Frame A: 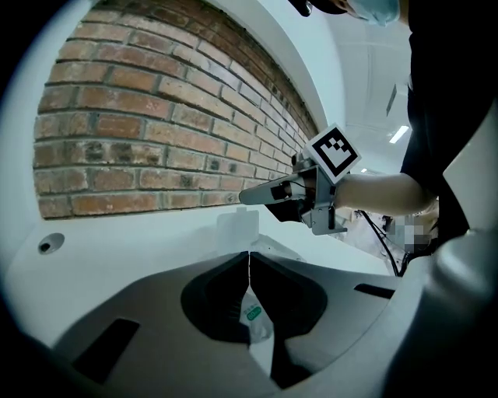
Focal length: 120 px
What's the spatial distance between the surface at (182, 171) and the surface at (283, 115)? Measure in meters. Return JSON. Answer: {"value_m": 0.591}
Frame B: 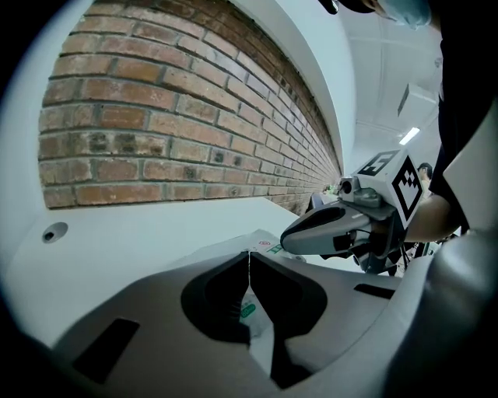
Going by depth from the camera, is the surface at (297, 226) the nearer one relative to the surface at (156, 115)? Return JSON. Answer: {"value": true}
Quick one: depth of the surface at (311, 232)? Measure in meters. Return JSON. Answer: {"value_m": 0.123}
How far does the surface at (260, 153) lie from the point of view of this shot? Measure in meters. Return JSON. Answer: {"value_m": 0.492}
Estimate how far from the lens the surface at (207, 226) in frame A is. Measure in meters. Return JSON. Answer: {"value_m": 0.304}
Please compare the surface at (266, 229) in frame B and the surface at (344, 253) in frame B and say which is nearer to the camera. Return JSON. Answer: {"value": "surface at (344, 253) in frame B"}
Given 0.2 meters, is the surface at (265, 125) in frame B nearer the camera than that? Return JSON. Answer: {"value": false}
